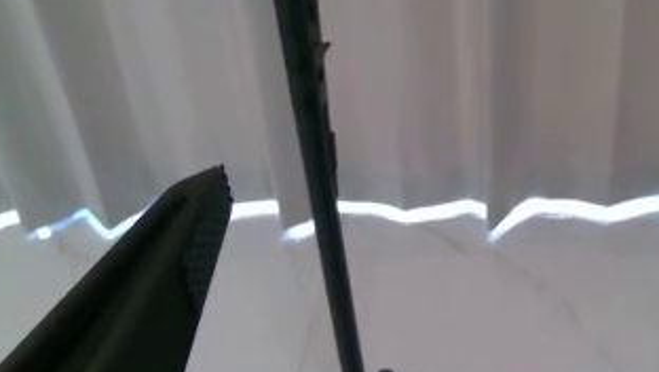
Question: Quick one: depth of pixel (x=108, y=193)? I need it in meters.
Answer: 1.508 m

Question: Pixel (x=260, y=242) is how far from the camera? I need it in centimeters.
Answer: 139.0 cm

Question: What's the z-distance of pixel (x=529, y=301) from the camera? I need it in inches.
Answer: 45.3 in

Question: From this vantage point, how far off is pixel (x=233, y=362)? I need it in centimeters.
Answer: 113.2 cm

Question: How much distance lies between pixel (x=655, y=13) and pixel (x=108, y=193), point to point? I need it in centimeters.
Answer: 113.1 cm

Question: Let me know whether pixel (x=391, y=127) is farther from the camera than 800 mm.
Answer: Yes

